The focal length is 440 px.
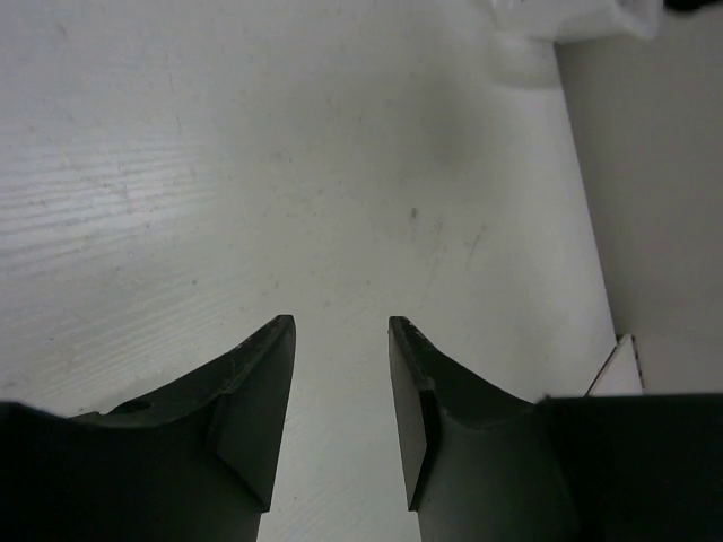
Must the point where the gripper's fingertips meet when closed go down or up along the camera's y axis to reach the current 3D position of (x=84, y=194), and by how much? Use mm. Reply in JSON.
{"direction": "up", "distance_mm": 49}

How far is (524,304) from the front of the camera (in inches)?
17.05

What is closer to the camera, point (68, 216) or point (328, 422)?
point (68, 216)

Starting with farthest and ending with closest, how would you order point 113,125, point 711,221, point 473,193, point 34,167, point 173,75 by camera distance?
point 711,221, point 473,193, point 173,75, point 113,125, point 34,167

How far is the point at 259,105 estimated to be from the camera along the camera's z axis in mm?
233

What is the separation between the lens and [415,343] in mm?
112

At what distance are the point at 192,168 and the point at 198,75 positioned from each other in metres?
0.047

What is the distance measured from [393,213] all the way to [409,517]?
0.203 meters

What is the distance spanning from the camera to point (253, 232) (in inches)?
8.80

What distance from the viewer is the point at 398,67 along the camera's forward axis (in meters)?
0.322

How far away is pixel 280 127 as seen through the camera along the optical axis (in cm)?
24.1

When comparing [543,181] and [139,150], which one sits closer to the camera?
[139,150]

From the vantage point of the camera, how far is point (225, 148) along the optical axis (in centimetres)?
21.6

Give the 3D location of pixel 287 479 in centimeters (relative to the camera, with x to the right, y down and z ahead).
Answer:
(-3.4, 10.4, 22.5)

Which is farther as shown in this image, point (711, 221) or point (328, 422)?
point (711, 221)

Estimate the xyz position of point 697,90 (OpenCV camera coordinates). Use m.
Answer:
(0.411, -0.222, 0.520)

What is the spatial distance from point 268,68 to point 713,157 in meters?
0.563

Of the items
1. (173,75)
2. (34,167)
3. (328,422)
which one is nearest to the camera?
(34,167)

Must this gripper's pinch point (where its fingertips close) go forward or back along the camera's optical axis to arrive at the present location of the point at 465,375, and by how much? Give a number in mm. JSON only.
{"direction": "back", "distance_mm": 58}

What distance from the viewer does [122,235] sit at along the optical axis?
0.590 feet

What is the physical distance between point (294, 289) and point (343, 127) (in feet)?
0.364

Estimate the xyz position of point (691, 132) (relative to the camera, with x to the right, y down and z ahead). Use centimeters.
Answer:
(41.6, -17.7, 53.4)

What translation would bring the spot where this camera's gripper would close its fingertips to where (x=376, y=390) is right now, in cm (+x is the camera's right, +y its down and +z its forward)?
(2.0, 5.4, 12.6)

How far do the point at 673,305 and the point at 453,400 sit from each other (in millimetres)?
679

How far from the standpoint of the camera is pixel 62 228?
165mm

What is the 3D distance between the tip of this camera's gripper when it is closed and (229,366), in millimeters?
56

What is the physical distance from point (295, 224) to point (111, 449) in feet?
0.664
